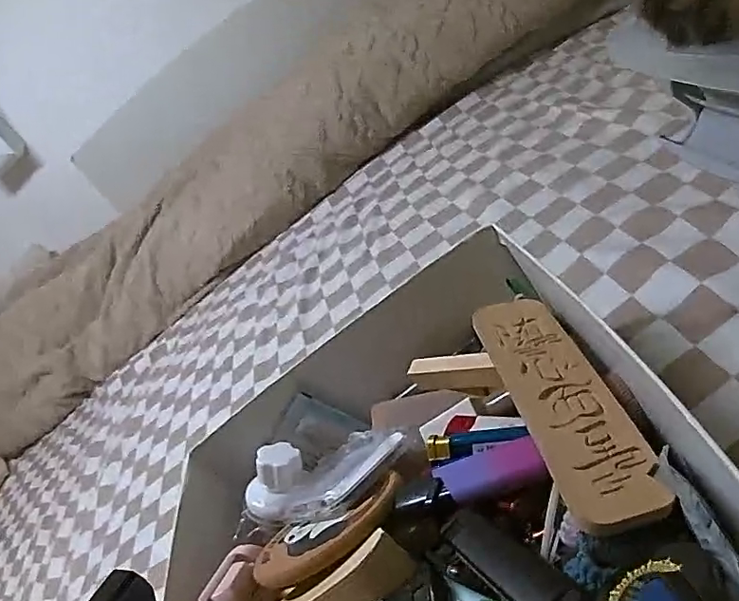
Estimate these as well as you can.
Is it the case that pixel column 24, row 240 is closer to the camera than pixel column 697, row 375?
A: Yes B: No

B

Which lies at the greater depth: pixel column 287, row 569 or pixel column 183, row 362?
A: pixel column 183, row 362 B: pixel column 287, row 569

A

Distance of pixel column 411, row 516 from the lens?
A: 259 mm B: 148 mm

A

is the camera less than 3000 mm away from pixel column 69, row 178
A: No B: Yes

B

